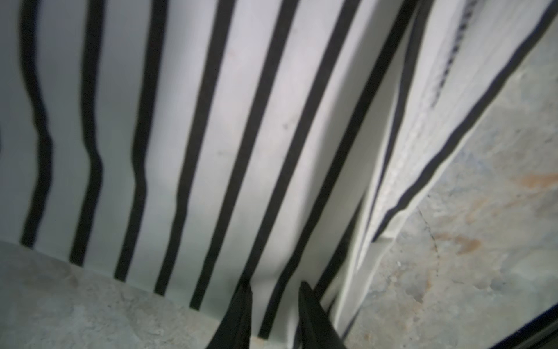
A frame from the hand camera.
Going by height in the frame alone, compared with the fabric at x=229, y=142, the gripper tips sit lower.
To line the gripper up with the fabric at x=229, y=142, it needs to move 2 cm left.
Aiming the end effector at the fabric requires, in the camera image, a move up.
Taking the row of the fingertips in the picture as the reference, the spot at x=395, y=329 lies below it.
